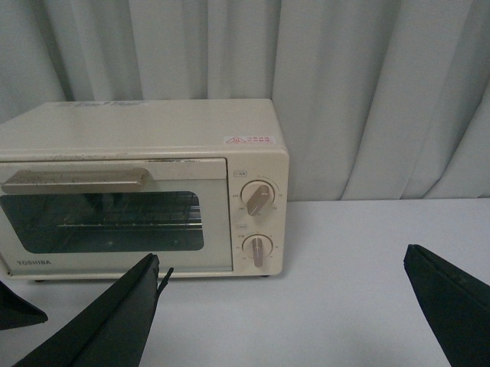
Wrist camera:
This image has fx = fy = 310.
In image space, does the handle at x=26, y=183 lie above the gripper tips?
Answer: Yes.
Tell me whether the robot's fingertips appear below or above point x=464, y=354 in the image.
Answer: The robot's fingertips appear above point x=464, y=354 in the image.
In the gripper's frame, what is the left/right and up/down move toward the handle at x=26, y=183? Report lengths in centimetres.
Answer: Shift 22 cm to the left and 7 cm down.
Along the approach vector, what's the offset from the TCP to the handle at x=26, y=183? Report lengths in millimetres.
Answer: 177 mm ahead.
